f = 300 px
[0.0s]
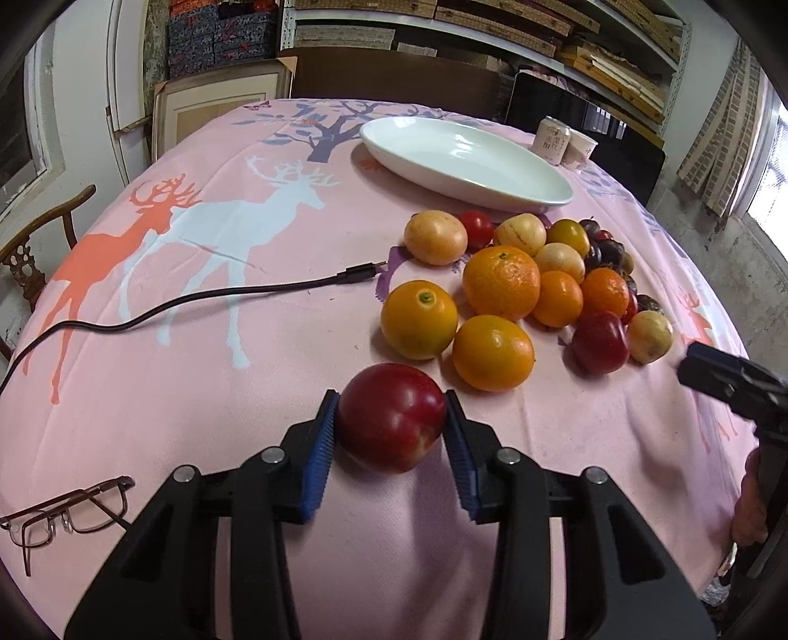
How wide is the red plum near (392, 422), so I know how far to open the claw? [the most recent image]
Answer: 3.7cm
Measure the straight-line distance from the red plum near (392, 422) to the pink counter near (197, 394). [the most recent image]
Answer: 9.5cm
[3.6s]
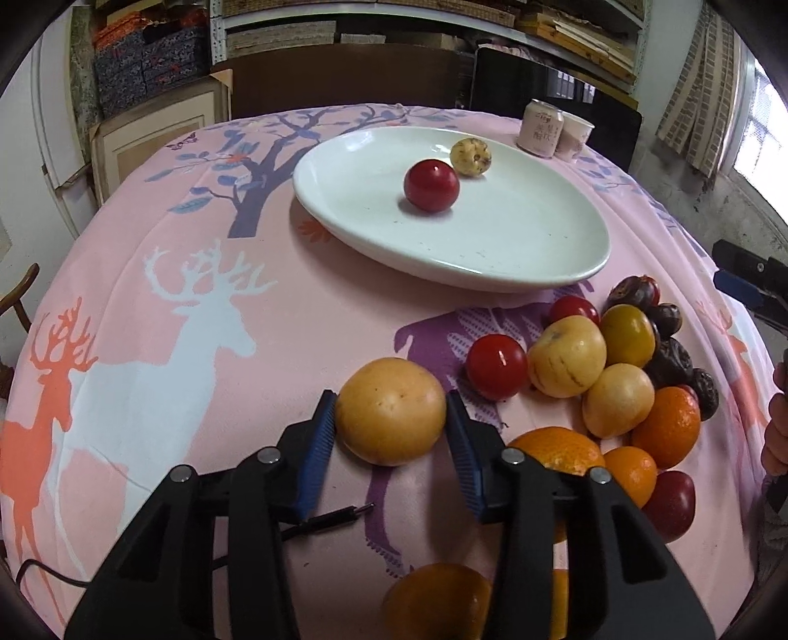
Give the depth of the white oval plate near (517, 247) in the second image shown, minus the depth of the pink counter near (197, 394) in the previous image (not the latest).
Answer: 8.5cm
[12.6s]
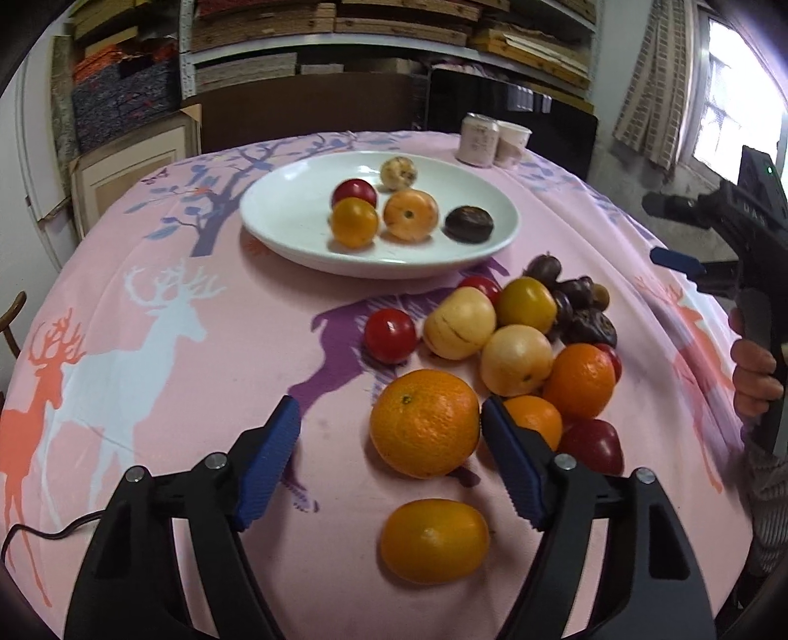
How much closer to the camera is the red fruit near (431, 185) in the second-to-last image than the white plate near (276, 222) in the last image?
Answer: 5.2cm
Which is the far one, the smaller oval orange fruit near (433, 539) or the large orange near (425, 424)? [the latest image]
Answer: The large orange
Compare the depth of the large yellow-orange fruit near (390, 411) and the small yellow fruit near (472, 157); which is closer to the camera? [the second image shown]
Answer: The large yellow-orange fruit
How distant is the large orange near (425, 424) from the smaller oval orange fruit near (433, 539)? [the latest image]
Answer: 4.4cm
